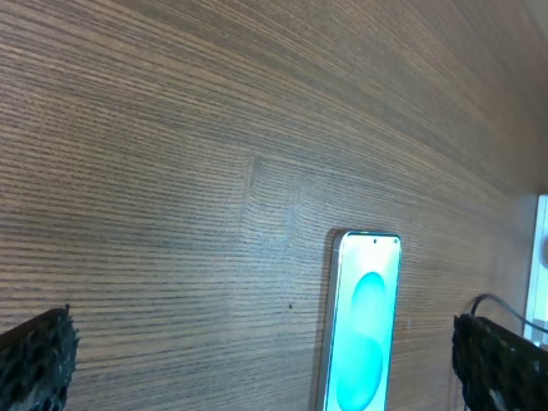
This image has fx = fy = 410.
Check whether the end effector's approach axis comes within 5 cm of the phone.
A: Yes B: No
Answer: B
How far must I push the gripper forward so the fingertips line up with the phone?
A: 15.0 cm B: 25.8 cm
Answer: A
